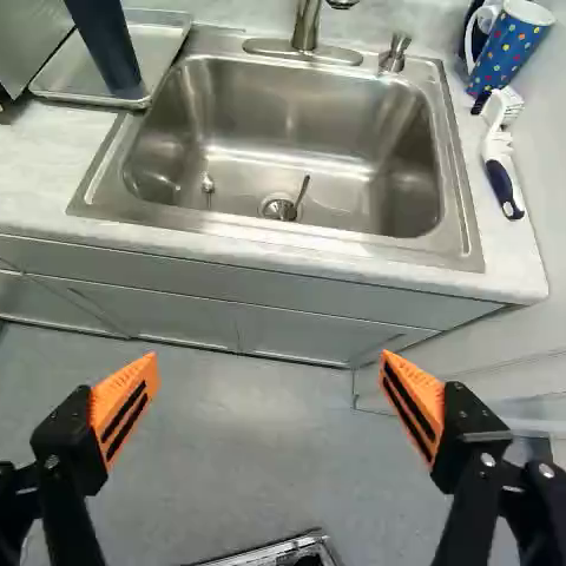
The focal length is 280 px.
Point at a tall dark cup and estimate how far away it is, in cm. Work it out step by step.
Pixel: (106, 45)
Edge pixels: (90, 54), (129, 36)
Apparent span = sqrt((129 - 90)^2 + (54 - 36)^2) = 43 px
Real span: about 6.7 cm
Depth = focal length * real span / apparent span = 280 * 6.7 / 43 = 43.6 cm
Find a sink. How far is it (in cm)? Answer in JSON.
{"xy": [278, 142], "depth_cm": 67.2}
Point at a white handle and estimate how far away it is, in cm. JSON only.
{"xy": [469, 39], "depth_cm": 48.6}
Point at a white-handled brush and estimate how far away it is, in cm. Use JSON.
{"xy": [502, 159], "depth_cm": 45.5}
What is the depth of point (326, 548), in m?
0.85
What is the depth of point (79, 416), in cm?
11.4
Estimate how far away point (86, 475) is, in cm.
11.1
